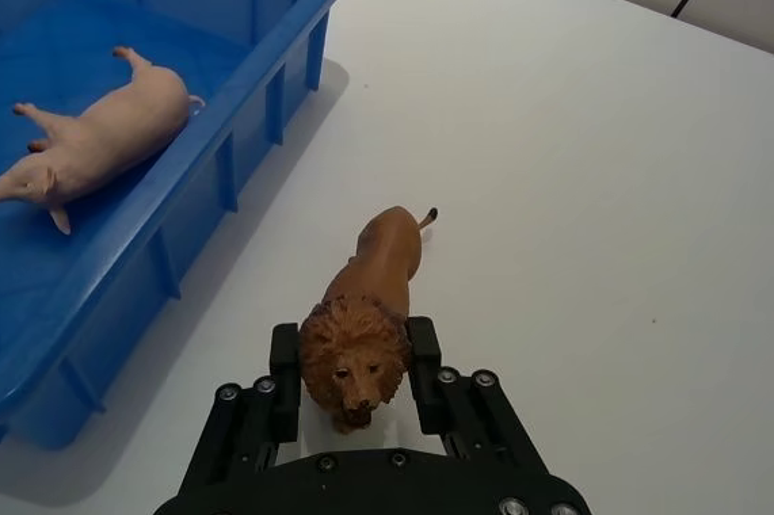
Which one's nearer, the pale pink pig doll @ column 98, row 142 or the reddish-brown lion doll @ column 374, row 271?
The reddish-brown lion doll.
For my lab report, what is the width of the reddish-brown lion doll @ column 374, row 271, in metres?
Approximately 0.027 metres.
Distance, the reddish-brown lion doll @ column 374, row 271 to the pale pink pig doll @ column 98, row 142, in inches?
Approximately 4.9 inches.
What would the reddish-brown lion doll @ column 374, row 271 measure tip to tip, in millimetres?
Approximately 75 millimetres.
